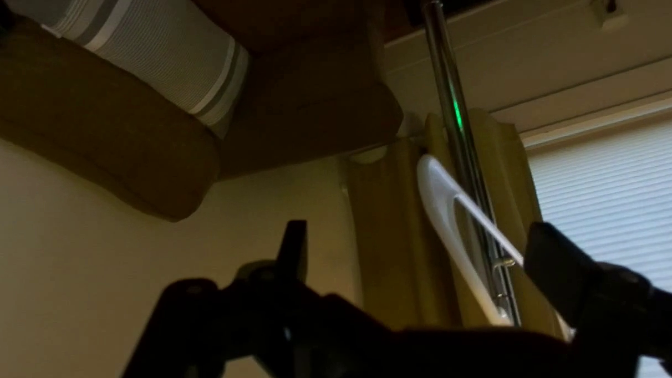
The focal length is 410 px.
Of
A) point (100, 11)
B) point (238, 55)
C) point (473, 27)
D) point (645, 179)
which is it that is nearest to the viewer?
point (100, 11)

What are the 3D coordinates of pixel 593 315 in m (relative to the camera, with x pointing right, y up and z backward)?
(0.058, -0.029, -0.091)

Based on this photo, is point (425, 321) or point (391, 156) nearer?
point (425, 321)

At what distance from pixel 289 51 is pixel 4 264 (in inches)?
37.55

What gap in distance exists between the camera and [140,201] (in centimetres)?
122.0

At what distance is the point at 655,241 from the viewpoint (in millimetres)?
1052

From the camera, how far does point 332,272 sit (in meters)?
1.337

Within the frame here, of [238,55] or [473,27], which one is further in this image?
[473,27]

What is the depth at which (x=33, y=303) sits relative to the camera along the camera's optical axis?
99.0cm

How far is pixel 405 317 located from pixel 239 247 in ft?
2.291

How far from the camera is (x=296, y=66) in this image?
1.296 m

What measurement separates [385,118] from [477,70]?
1.618ft

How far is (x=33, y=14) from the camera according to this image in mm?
846

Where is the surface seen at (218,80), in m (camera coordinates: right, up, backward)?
(-0.359, 0.333, -1.247)

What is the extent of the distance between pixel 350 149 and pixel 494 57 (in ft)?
2.182

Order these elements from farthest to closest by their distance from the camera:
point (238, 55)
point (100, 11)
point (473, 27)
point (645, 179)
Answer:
point (473, 27), point (238, 55), point (645, 179), point (100, 11)

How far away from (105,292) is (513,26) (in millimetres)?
1615

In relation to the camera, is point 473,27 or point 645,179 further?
point 473,27

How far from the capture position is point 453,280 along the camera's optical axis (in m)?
1.155

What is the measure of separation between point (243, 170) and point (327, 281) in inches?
18.47

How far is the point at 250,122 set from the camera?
1311 millimetres

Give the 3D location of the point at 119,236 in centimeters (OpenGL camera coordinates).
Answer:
(-65.8, -14.4, -124.0)

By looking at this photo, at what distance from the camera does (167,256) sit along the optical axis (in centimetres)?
138.4
